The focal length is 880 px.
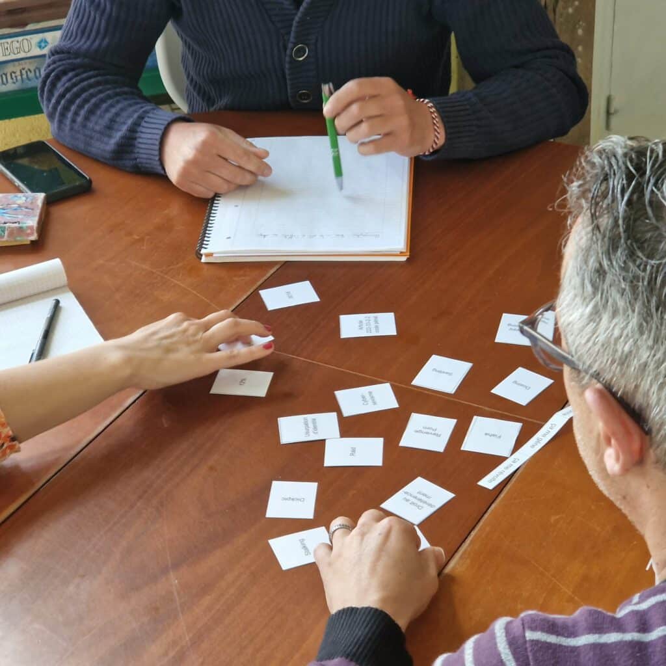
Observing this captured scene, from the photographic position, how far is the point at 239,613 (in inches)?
37.5

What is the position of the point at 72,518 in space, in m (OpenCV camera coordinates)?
(-0.32, 0.23, 1.08)

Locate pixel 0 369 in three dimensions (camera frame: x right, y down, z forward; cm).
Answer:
(-48, 5, 127)

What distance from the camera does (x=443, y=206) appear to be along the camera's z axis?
159 cm

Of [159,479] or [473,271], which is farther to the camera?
[473,271]

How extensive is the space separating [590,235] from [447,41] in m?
1.36

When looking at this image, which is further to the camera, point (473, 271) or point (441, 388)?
point (473, 271)

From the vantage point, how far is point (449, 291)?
1388 mm

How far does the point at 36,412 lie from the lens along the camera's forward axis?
1.18m

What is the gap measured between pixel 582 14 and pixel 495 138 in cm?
140

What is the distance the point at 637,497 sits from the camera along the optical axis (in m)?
0.83

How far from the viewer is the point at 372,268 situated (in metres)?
1.46

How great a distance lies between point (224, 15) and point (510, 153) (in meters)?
0.67

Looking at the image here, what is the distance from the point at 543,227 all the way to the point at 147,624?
0.94 m

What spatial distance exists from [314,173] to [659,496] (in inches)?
40.2

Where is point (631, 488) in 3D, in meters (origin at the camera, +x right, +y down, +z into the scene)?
(0.28, 0.15, 0.83)

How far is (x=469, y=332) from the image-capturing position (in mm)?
1303

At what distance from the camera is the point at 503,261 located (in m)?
1.45

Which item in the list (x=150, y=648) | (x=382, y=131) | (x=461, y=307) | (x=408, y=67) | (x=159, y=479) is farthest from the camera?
(x=408, y=67)

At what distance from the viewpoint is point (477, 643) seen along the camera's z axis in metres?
0.75

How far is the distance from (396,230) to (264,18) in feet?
2.10

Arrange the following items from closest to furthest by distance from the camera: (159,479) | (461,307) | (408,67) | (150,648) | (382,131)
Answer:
(150,648) → (159,479) → (461,307) → (382,131) → (408,67)

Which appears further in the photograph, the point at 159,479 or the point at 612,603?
the point at 159,479
